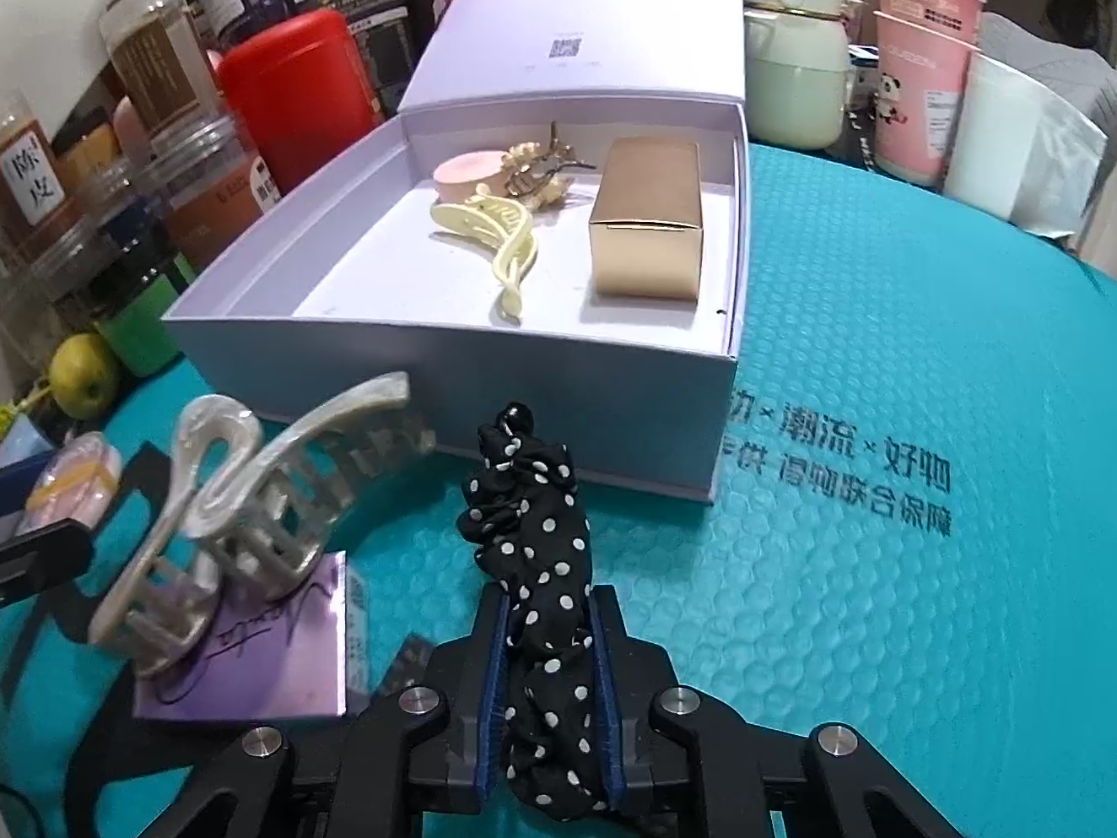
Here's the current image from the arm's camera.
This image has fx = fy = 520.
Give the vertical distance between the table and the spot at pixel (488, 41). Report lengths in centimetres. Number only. 8.9
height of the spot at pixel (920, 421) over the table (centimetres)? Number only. 0.0
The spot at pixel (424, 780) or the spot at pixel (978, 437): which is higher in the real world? spot at pixel (424, 780)
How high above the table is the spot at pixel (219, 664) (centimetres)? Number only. 1.6
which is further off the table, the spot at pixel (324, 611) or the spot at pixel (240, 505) spot at pixel (240, 505)
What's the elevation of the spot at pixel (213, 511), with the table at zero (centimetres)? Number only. 4.9
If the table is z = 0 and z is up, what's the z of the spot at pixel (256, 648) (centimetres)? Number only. 1.6
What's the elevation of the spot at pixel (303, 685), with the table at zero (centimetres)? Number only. 1.6
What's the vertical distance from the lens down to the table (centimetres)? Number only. 13.8
